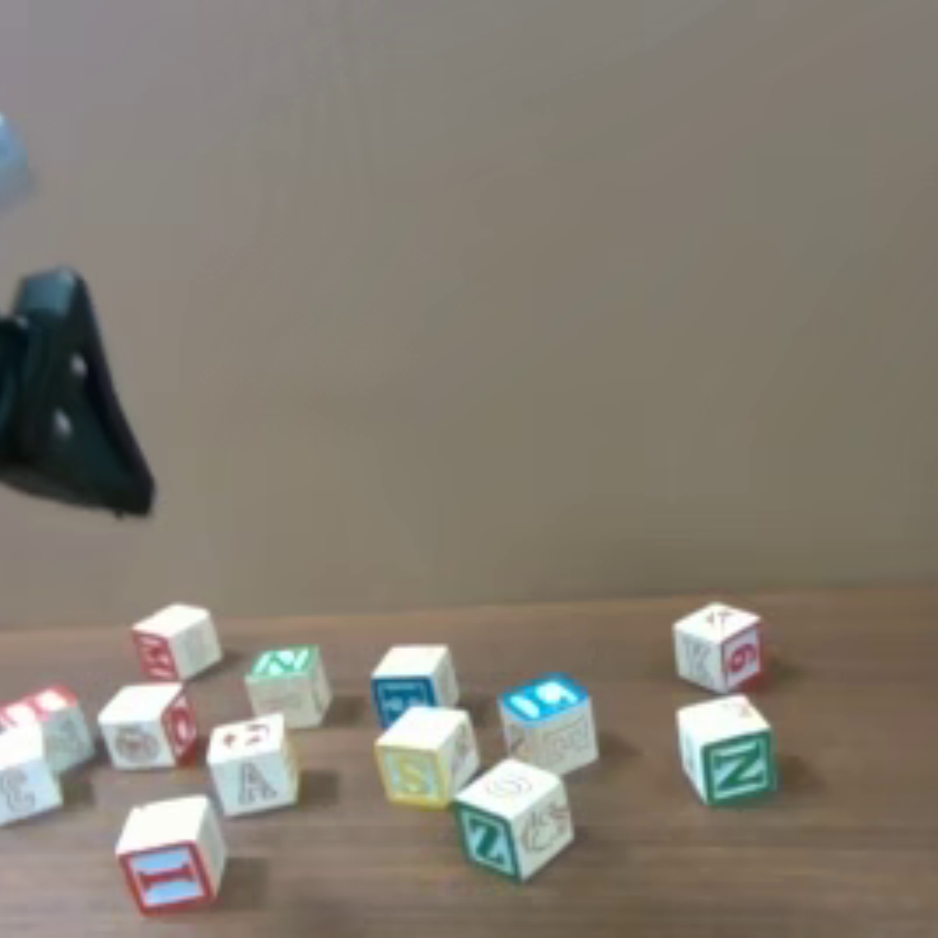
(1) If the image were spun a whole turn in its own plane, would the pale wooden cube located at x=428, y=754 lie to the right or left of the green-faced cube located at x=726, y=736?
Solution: left
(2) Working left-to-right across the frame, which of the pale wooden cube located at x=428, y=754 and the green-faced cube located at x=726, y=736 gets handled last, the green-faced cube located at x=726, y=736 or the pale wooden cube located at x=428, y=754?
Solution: the green-faced cube
